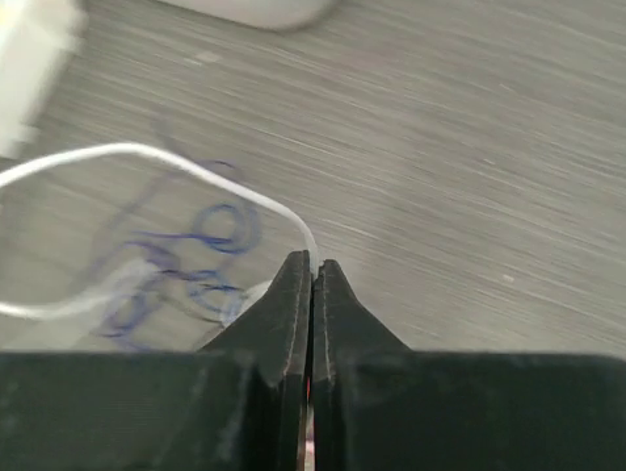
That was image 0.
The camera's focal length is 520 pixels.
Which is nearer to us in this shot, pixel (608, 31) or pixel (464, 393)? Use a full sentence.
Of pixel (608, 31) and pixel (464, 393), the shallower in depth is pixel (464, 393).

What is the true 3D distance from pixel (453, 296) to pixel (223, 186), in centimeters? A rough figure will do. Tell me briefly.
As the crow flies, pixel (453, 296) to pixel (223, 186) is 20 cm.

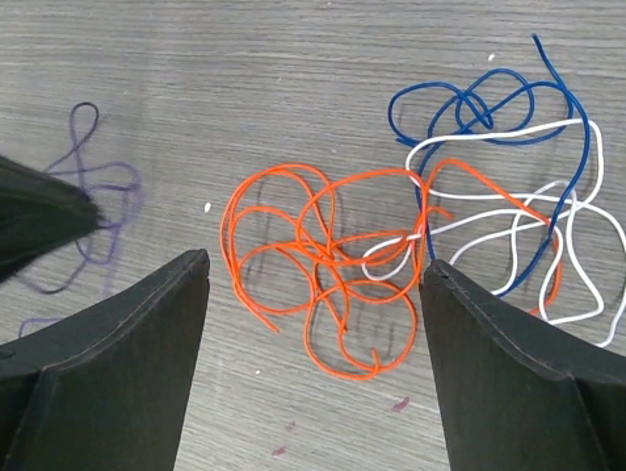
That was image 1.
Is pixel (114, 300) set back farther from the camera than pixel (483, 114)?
no

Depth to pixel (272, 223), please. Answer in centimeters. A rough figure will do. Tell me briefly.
The camera sees pixel (272, 223) at a depth of 28 cm.

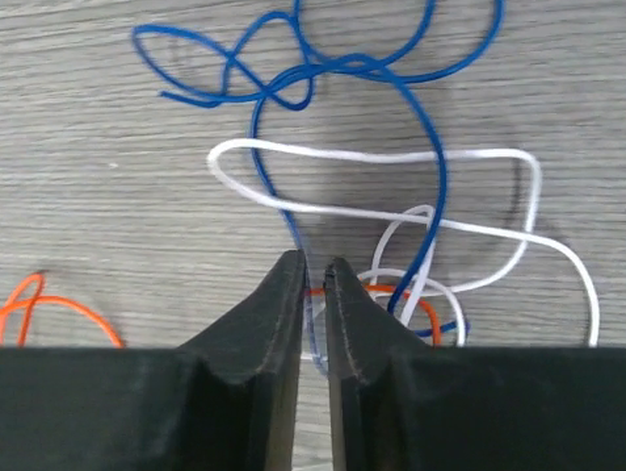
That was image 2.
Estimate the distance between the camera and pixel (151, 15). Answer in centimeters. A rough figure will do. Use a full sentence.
From the viewpoint of this photo, pixel (151, 15) is 15 cm away.

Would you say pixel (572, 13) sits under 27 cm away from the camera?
yes

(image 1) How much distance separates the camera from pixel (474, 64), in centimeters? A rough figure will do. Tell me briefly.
The distance between the lens and pixel (474, 64) is 25 cm.

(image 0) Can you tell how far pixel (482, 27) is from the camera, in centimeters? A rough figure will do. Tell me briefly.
The camera is separated from pixel (482, 27) by 41 cm.

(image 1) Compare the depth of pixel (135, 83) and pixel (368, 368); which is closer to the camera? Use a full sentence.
Of pixel (135, 83) and pixel (368, 368), nearest the camera position is pixel (368, 368).

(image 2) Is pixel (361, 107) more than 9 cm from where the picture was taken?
yes

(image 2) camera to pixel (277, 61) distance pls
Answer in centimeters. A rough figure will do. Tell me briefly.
The depth at pixel (277, 61) is 14 cm.

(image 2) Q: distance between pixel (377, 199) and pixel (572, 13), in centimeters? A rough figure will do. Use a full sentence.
The real-world distance between pixel (377, 199) and pixel (572, 13) is approximately 7 cm.

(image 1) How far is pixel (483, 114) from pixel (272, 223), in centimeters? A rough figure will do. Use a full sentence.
The direct distance between pixel (483, 114) and pixel (272, 223) works out to 12 cm.

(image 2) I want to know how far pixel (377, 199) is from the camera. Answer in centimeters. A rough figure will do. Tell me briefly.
The picture puts pixel (377, 199) at a depth of 15 cm.

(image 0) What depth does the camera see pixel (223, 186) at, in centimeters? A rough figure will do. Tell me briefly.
The distance from the camera to pixel (223, 186) is 42 cm.

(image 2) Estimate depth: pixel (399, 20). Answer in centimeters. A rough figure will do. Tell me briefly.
The camera is separated from pixel (399, 20) by 13 cm.

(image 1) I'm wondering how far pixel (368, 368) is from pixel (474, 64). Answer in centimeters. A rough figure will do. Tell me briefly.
Going straight from pixel (474, 64) to pixel (368, 368) covers 16 cm.

